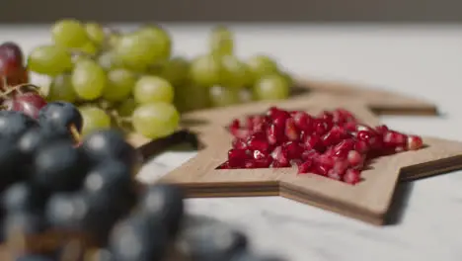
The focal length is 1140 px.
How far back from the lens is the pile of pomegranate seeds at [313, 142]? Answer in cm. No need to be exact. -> 48cm
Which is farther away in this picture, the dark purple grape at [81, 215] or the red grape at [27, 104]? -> the red grape
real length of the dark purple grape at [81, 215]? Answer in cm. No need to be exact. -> 2cm
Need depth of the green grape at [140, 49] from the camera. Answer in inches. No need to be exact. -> 22in
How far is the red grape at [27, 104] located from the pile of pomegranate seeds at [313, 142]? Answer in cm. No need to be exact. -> 12cm
